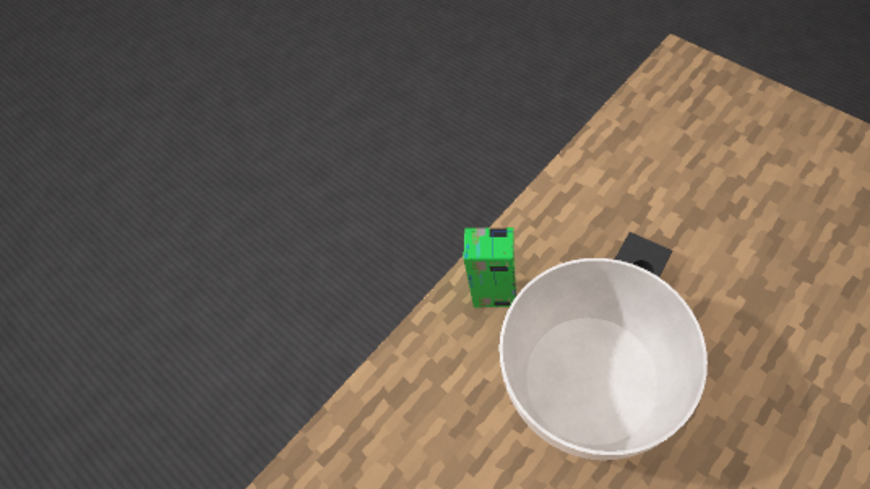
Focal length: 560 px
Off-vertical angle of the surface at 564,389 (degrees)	90
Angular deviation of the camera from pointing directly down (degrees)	31
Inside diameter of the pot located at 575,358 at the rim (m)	0.157
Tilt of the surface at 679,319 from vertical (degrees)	4
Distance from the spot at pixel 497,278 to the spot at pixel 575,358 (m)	0.107
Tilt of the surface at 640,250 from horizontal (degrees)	0
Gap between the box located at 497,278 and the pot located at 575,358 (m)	0.019
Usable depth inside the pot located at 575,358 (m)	0.081
